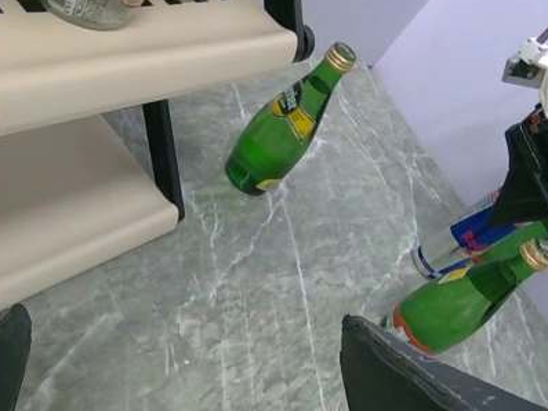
1. When the top tier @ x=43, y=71 is moved over to the bottle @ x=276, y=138, does it end up farther from the camera or closer to it? Return JSON.
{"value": "farther"}
2. With the gripper held still, toward which side of the image should the top tier be moved to come in line with it? Return JSON.
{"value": "right"}
3. If the bottle were moved to the right, would it end up farther from the gripper? Return JSON.
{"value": true}
